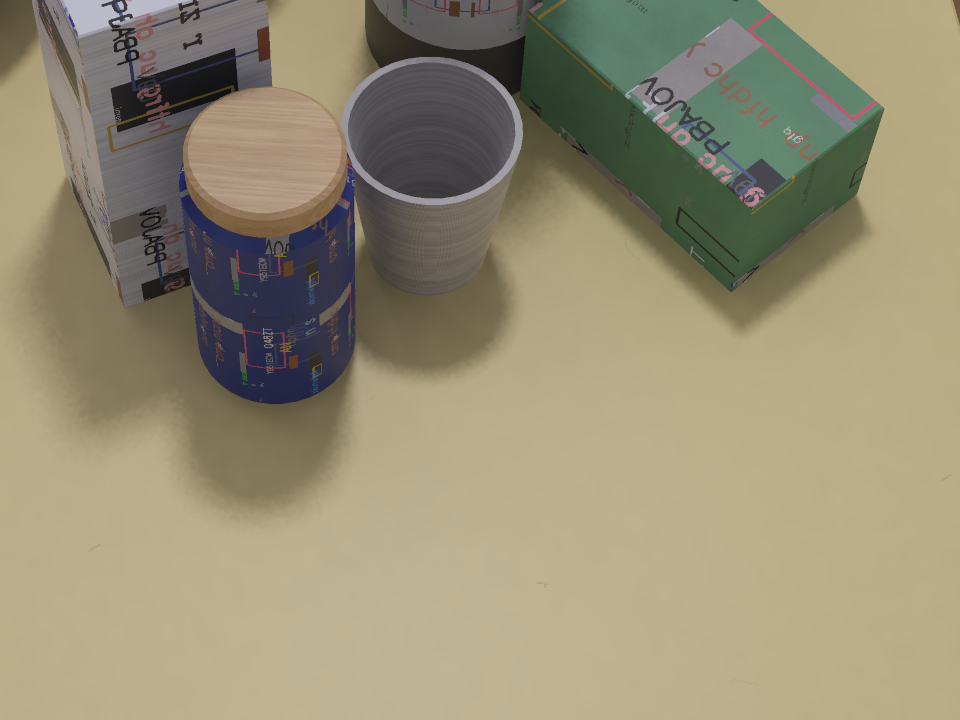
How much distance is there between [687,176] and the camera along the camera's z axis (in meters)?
0.960

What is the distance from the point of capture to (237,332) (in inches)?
35.54

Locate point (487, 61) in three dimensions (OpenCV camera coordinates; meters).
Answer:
(0.003, -0.130, 1.009)

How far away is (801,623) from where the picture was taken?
91.4 cm

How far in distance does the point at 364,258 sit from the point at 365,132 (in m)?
0.066

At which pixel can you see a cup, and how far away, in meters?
[430, 155], 0.983 meters

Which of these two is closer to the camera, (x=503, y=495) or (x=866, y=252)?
(x=503, y=495)

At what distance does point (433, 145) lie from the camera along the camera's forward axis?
0.979 metres

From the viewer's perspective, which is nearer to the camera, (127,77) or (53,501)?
(127,77)

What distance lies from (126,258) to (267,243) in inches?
4.52

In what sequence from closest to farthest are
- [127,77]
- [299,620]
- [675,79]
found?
[127,77], [299,620], [675,79]

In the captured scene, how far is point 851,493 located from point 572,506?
4.51 inches

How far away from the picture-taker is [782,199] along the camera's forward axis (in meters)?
0.953

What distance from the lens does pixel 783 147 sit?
3.120ft

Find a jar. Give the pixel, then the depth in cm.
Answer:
(270, 243), 84.9 cm

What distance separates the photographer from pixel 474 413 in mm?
955

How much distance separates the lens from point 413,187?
99.8 cm

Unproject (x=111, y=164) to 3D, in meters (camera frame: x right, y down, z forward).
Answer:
(-0.141, -0.075, 0.886)

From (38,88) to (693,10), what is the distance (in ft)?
0.957
